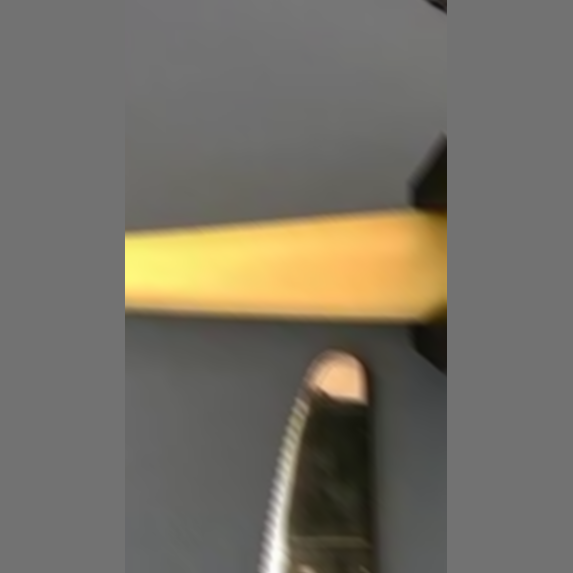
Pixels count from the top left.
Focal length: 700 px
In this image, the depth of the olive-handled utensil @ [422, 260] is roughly 95mm.
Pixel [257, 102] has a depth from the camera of 110mm.
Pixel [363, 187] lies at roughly 110mm from the camera.
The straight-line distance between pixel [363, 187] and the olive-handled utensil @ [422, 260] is 20mm.
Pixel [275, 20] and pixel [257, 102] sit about 14mm from each other.
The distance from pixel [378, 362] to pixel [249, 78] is 48mm.
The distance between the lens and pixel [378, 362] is 101mm.
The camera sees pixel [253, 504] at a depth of 95mm.
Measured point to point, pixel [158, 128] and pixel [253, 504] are 57mm apart.
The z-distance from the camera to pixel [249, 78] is 111mm.
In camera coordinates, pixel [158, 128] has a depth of 108mm.
